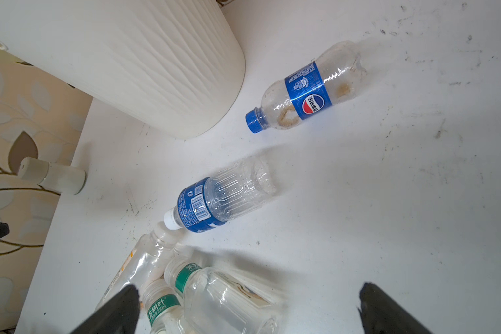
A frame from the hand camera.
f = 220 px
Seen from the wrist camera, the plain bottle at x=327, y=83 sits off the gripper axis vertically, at 56 mm up.
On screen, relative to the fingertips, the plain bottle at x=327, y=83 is higher.
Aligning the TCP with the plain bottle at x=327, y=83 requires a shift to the right.
